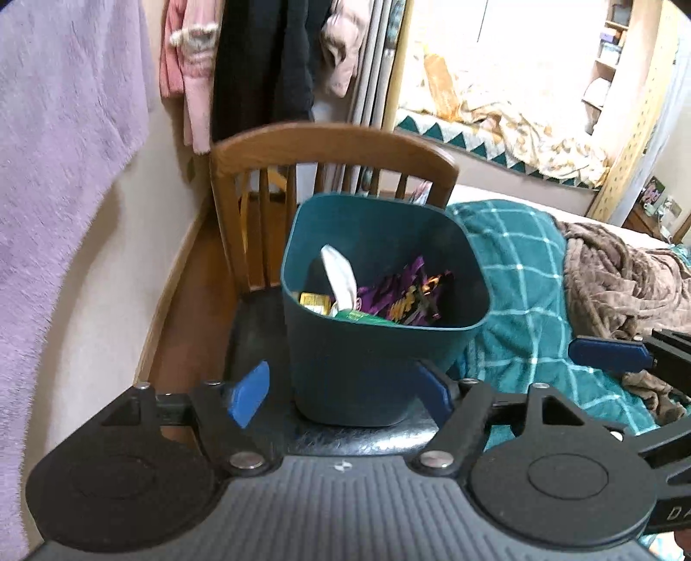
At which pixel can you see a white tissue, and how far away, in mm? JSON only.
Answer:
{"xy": [343, 276], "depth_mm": 455}

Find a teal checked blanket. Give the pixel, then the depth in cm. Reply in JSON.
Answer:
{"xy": [518, 281], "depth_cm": 54.9}

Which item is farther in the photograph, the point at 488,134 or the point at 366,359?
the point at 488,134

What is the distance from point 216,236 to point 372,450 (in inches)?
48.24

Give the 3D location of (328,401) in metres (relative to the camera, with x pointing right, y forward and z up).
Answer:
(-0.018, 0.407, -0.150)

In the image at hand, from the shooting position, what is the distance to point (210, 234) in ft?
4.60

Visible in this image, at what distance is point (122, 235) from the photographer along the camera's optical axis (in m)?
0.73

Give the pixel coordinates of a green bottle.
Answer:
(360, 317)

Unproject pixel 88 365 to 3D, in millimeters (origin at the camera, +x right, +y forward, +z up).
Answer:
(-606, 577, -185)

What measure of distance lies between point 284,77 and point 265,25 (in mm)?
167

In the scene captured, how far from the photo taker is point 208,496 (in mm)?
44

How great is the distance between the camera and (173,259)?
45.11 inches

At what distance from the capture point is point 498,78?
1.35 m

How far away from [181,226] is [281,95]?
2.421 feet

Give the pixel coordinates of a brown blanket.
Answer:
(626, 268)

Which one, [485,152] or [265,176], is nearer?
[265,176]

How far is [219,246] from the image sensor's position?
1357mm

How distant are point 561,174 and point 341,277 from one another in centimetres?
176.4

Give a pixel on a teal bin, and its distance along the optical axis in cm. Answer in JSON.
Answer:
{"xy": [375, 345], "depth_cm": 29.1}

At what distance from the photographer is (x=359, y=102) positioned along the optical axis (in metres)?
1.16

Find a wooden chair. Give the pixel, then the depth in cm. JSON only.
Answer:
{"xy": [332, 145], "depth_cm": 52.0}

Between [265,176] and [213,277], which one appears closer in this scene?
[265,176]

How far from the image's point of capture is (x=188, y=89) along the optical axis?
79.7cm
